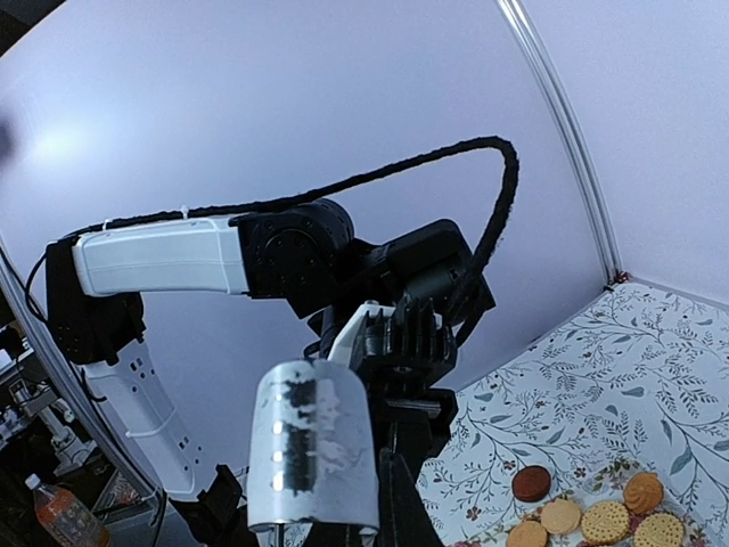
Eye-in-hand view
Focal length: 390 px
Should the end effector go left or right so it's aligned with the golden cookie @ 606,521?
Right for the golden cookie @ 606,521.
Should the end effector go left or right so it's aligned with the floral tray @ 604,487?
Right for the floral tray @ 604,487.
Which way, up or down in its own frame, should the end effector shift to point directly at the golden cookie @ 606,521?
It's down in the gripper's frame.
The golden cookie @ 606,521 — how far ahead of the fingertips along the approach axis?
Approx. 2.8 in.
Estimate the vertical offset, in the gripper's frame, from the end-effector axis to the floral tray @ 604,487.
It's 9.4 in down in the gripper's frame.
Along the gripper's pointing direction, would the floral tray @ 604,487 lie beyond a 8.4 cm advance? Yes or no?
Yes.
